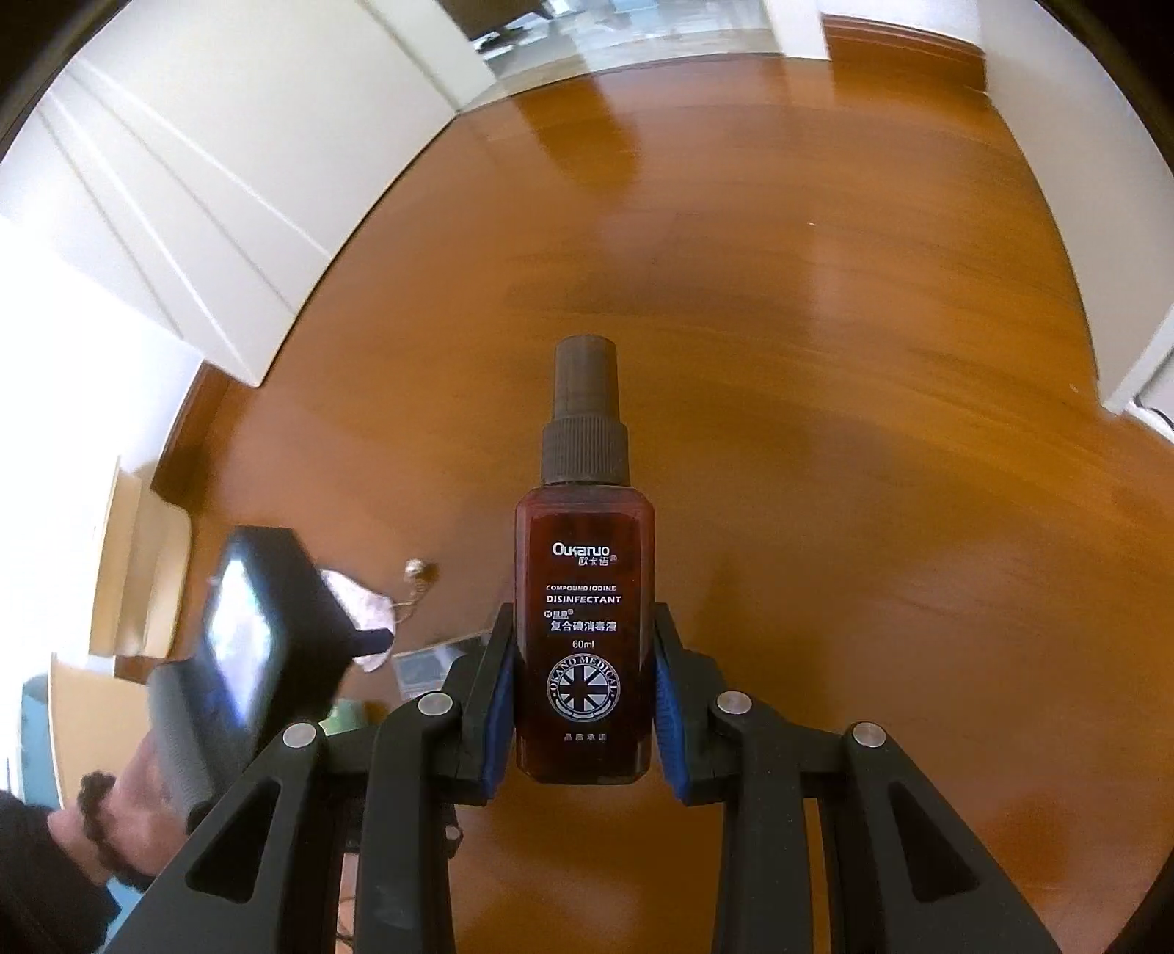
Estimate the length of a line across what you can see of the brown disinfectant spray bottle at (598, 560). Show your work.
Real size ≈ 3.2 cm
Opposite edges: (514, 560), (655, 561)
Size in pixels = √((655 − 514)² + (561 − 560)²) = 141 px
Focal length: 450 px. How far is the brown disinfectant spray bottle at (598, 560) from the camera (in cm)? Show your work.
Distance = focal length × real size / size in pixels = 450 × 3.2 / 141 = 10.2 cm
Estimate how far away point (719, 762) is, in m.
0.069
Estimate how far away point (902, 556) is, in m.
0.180
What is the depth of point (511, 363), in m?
0.334
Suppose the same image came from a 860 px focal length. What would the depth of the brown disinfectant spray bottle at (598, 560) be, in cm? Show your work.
Distance = focal length × real size / size in pixels = 860 × 3.2 / 141 = 19.5 cm
